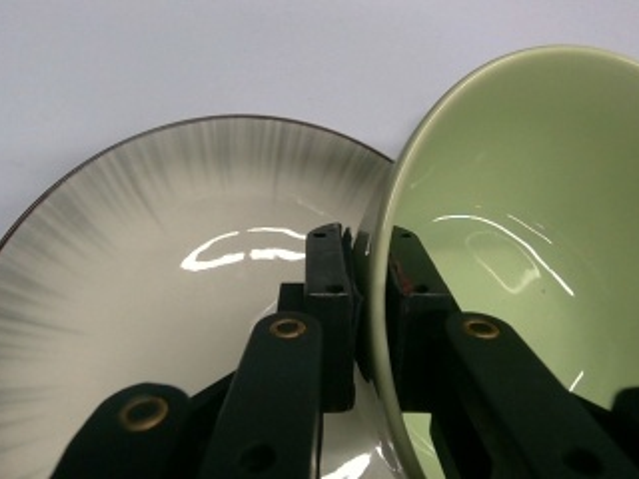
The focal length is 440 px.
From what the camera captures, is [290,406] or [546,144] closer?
[290,406]

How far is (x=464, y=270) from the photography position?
0.17 meters

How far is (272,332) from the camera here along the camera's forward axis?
0.234 feet

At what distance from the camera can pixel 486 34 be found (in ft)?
0.87

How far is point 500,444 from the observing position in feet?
0.18

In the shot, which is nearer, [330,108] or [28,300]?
[28,300]

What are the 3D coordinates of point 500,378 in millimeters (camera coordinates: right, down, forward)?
(25, 19, 61)

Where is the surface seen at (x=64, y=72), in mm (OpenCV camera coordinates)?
(-105, -69, 177)

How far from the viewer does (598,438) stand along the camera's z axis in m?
0.05

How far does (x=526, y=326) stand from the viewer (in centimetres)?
16.6

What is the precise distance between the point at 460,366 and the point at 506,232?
0.12m

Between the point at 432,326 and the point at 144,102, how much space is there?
0.16m

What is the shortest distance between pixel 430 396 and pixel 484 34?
0.835 feet

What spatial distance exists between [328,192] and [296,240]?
0.02 m

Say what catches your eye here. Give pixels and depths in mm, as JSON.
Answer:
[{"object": "streaked plate", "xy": [132, 262], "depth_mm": 157}]

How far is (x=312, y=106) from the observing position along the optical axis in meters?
0.21

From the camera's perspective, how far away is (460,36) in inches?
10.15

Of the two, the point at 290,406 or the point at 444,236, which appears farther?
the point at 444,236
